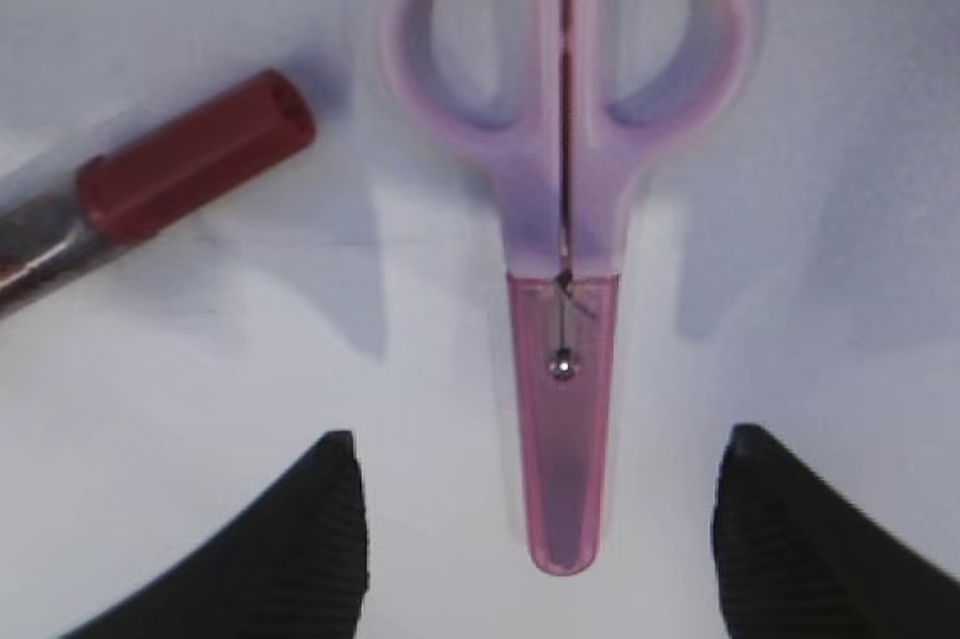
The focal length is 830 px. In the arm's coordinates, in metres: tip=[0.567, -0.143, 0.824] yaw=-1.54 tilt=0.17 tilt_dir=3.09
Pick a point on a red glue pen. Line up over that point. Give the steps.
Red glue pen: at (171, 183)
Where the gripper would land: (535, 343)
Error right in the image ≈ -0.052 m
Error up in the image ≈ 0.033 m
Image right, in the arm's axes = (cos(yaw), sin(yaw)) = (cos(-1.54), sin(-1.54)) = (0.031, -1.000)
Image up, in the arm's axes = (-sin(yaw), cos(yaw)) = (1.000, 0.031)
Move = error right × image right + error up × image up = -0.052 × (0.031, -1.000) + 0.033 × (1.000, 0.031) = (0.031, 0.053) m
Target = tip + move = (0.567, -0.143) + (0.031, 0.053) = (0.598, -0.090) m
Length of the move = √(0.031² + 0.053²) = 0.061 m
Lined up before the move (within 0.02 m)? 0.061 ≥ 0.02, so no
